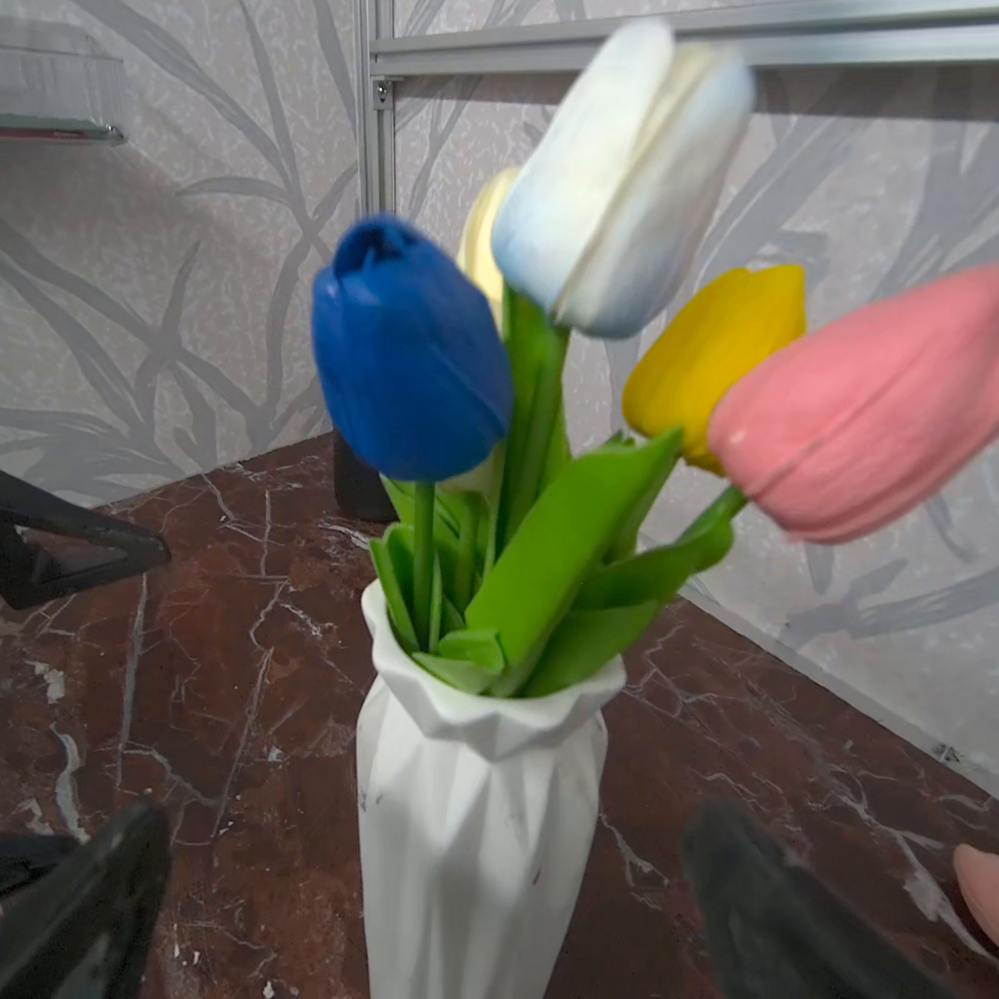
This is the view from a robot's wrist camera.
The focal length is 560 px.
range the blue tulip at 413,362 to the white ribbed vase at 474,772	10.5 cm
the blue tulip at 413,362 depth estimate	8.5 cm
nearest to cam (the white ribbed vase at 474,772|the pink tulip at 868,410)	the pink tulip
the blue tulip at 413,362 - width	3.0 cm
